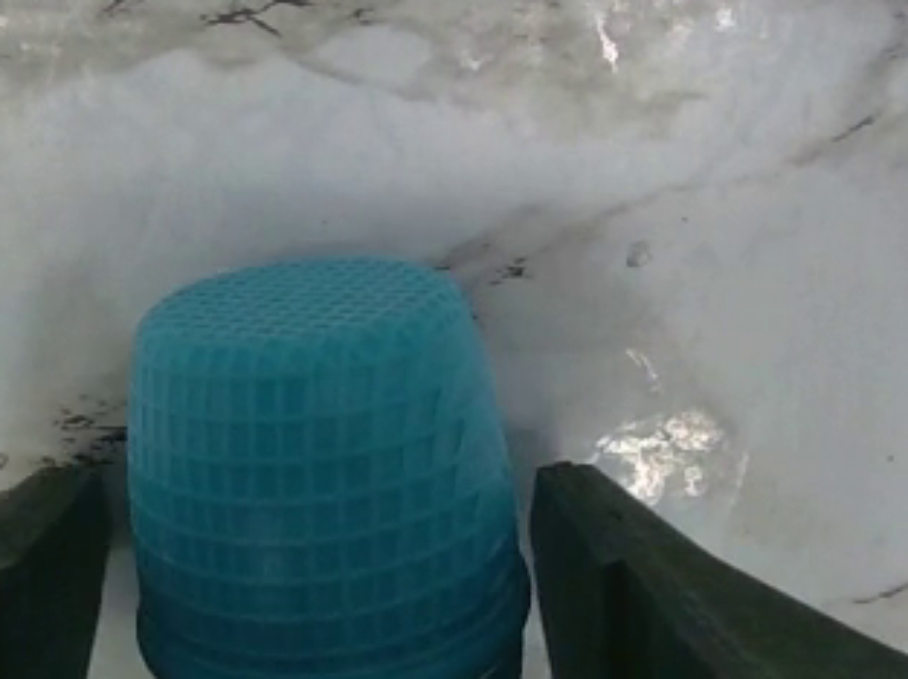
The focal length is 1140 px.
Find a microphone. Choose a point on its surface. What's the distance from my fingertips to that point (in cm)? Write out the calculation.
Where the fingertips would meet: pixel (318, 494), depth: about 14.9 cm
Microphone: pixel (335, 599), depth: about 11.8 cm
Forward = object depth - fingertip depth = 11.8 - 14.9 = -3.1 cm
Right of the fingertips: about 0.3 cm
Down from the fingertips: about 0.7 cm
Distance = sqrt(forward^2 + right^2 + down^2) = sqrt((-3.1)^2 + 0.3^2 + 0.7^2) = 3.2 cm
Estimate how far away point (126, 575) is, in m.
0.16
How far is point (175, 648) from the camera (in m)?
0.12
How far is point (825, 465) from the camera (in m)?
0.16
